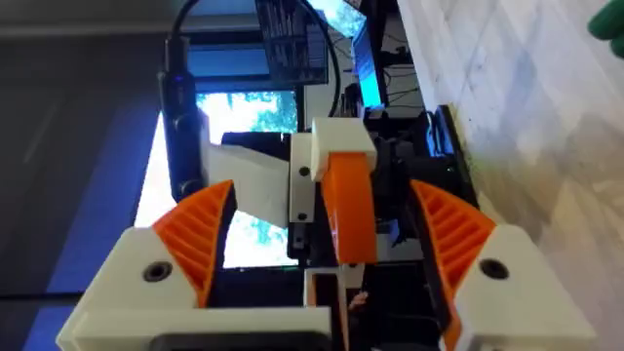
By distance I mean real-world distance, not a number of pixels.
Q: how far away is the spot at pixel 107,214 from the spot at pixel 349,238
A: Approx. 3.074 metres
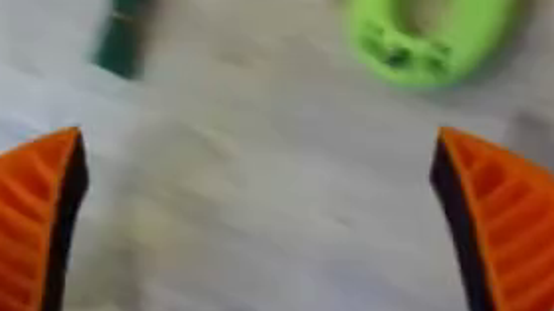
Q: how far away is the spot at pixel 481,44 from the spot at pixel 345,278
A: Approx. 0.156 metres
